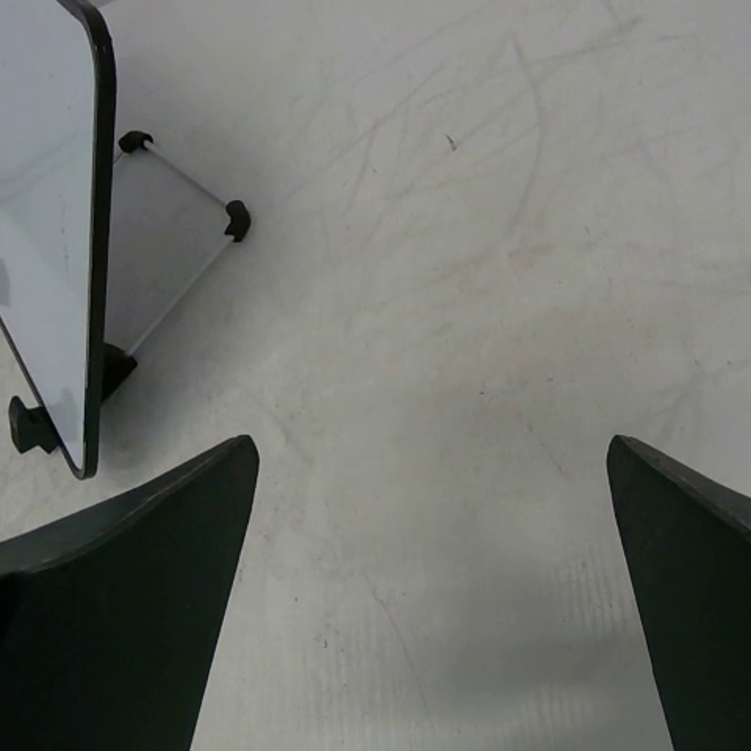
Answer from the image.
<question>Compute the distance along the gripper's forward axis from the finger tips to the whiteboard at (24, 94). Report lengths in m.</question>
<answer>0.175m</answer>
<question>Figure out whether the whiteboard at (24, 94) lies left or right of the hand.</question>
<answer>left</answer>
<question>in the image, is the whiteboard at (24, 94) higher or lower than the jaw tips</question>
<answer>higher</answer>
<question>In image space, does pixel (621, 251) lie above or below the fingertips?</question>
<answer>above</answer>
